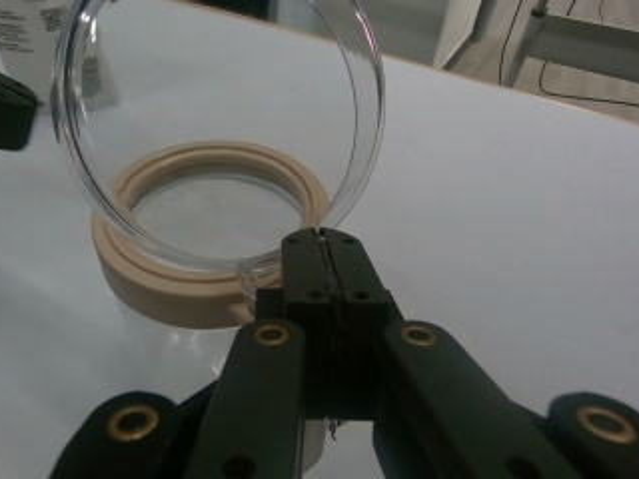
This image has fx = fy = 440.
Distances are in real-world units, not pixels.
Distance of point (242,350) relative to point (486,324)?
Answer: approx. 20.2 cm
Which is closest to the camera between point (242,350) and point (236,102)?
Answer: point (242,350)
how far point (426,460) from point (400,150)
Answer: approx. 31.6 cm
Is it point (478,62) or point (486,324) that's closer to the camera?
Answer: point (486,324)
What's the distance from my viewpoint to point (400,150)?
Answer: approx. 35.3 cm
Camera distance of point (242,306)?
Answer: approx. 10.6 cm
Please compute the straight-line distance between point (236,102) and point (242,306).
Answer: approx. 31.7 cm
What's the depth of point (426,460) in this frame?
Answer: approx. 5.7 cm
